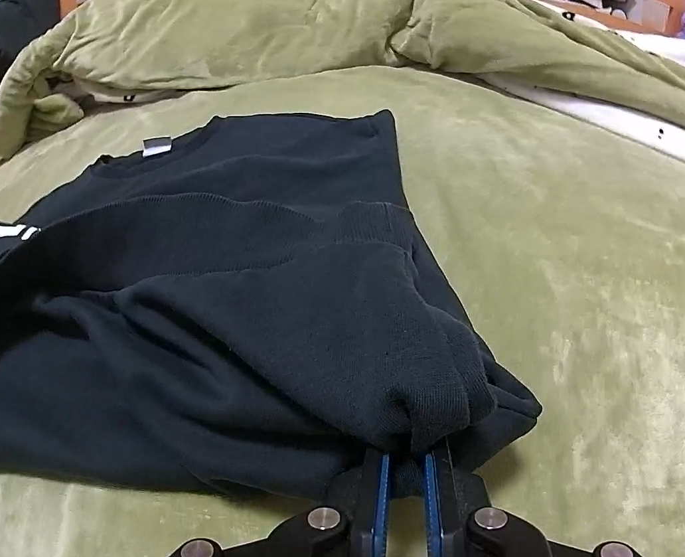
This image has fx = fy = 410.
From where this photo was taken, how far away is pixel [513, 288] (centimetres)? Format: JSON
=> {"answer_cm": 24.6}
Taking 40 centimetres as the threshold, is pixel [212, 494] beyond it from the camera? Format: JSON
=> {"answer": false}
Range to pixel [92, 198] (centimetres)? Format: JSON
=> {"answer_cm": 38.2}
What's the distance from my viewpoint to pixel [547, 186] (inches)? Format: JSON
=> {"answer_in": 12.9}
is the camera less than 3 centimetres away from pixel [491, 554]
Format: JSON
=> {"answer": false}
